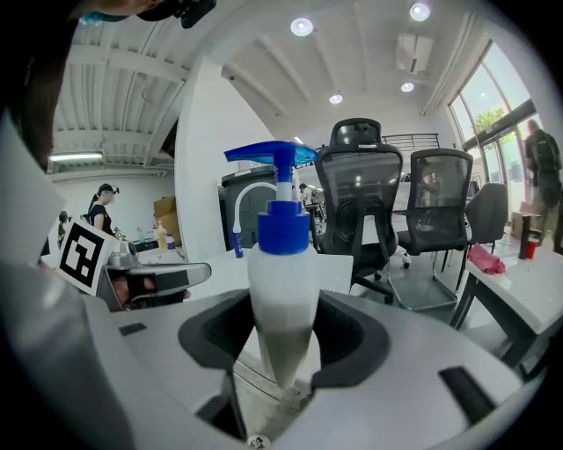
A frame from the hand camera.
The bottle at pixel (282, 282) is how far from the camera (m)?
0.073
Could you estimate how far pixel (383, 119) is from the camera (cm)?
369.8
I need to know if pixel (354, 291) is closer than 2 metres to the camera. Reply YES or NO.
YES.
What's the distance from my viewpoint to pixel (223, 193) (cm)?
102.7
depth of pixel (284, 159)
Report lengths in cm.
7.3
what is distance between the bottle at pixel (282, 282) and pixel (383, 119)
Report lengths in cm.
684.0
